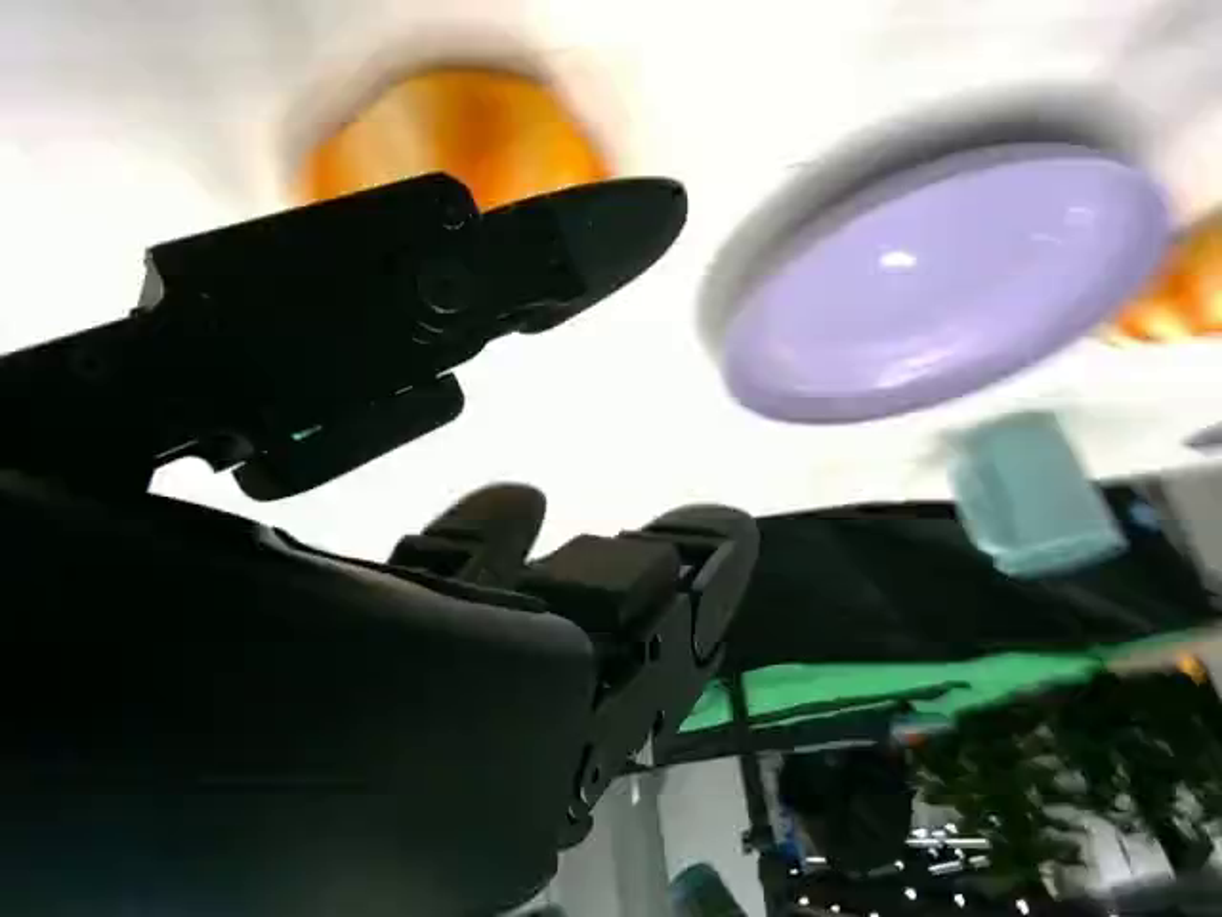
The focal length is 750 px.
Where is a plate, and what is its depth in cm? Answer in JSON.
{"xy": [934, 287], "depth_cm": 35.7}
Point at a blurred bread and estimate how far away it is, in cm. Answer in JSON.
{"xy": [459, 132], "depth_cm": 21.0}
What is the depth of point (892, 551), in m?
1.035
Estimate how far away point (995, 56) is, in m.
0.239
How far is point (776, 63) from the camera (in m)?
0.227
